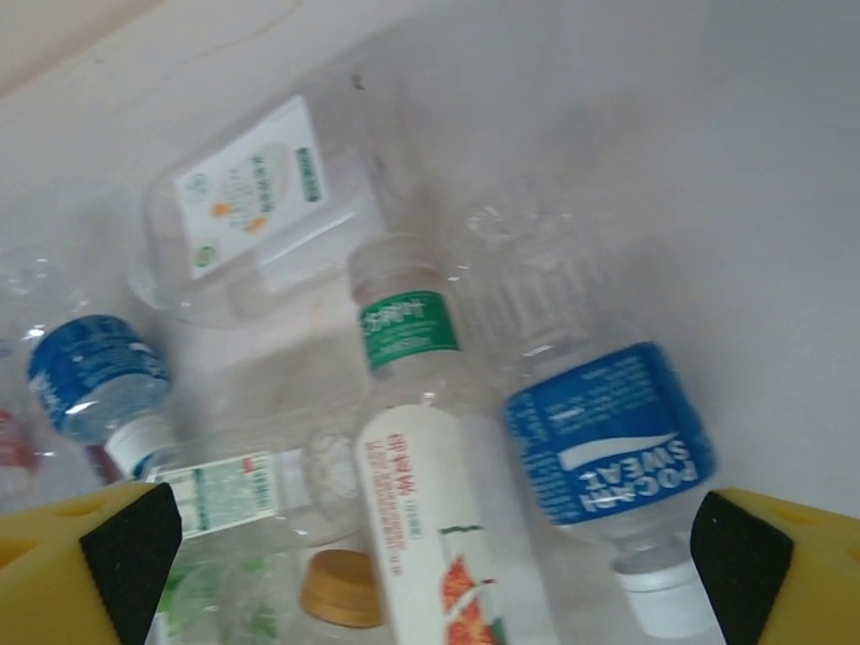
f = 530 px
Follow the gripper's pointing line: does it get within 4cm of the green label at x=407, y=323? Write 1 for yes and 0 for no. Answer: 1
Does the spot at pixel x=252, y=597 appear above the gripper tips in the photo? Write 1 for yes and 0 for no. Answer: 0.
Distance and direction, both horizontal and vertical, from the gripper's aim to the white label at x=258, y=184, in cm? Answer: Centering the claw on the white label at x=258, y=184 means moving it 8.4cm left and 1.8cm up.
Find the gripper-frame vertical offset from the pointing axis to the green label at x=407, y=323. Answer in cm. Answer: In the end effector's frame, the vertical correction needed to align with the green label at x=407, y=323 is 2.5cm down.
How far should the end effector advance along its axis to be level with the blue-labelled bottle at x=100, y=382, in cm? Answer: The forward offset of the blue-labelled bottle at x=100, y=382 from the gripper's fingertips along the approach axis is 16.7cm.
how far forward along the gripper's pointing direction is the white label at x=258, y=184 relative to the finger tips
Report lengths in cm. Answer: For the fingertips to be even with the white label at x=258, y=184, the arm must advance 18.4cm.
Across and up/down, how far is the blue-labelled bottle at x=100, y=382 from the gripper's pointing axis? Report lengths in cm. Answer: The in-plane displacement from the gripper axis to the blue-labelled bottle at x=100, y=382 amounts to 17.9cm left and 8.3cm down.
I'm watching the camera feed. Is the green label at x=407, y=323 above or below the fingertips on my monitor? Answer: The green label at x=407, y=323 appears above the fingertips in the image.
